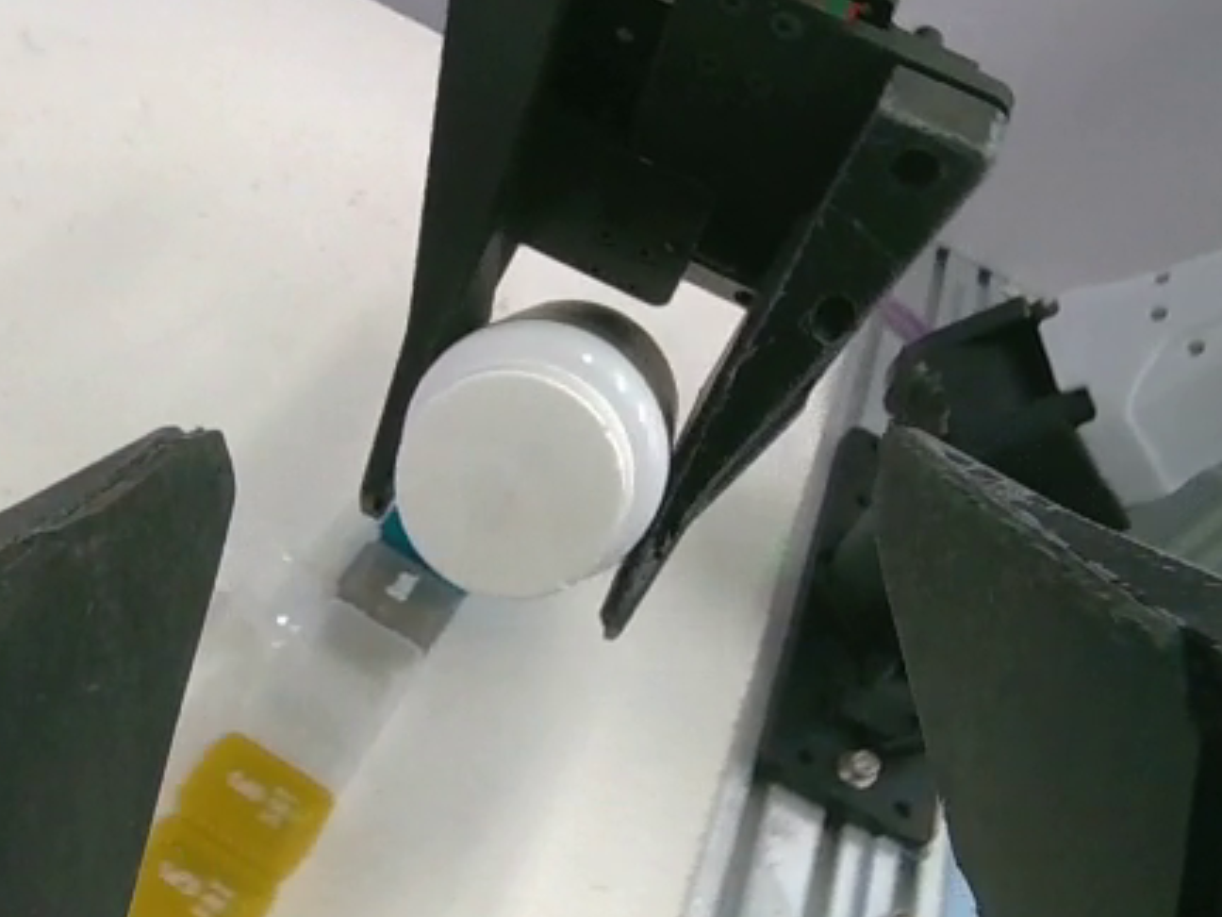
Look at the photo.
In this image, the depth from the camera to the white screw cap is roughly seven inches.
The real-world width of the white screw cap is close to two inches.
